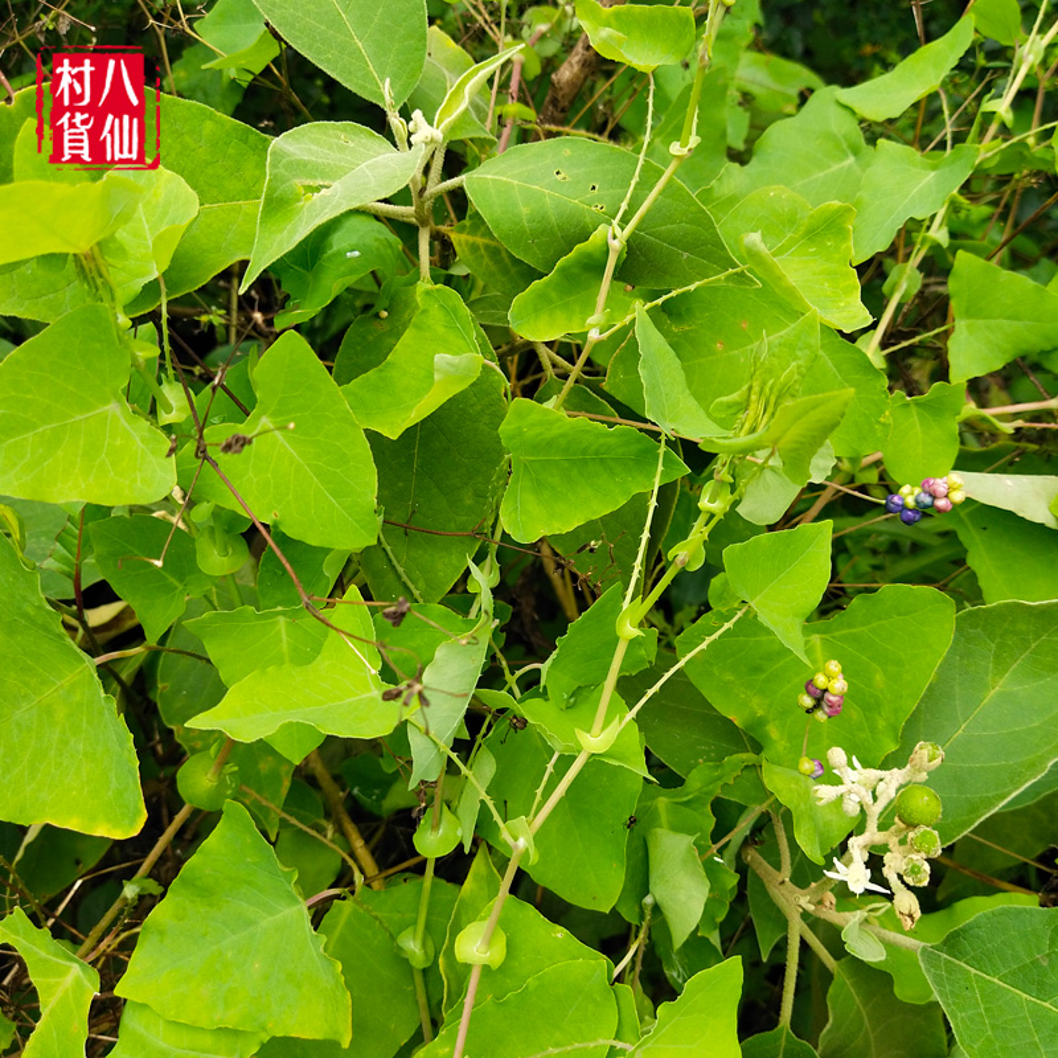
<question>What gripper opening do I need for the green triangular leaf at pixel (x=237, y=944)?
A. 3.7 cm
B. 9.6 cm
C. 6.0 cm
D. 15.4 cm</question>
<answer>C. 6.0 cm</answer>
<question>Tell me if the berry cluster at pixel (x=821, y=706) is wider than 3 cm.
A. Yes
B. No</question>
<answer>B. No</answer>
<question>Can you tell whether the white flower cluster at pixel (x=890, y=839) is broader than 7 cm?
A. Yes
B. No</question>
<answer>B. No</answer>
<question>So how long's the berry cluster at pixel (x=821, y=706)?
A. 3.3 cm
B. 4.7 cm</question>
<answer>A. 3.3 cm</answer>
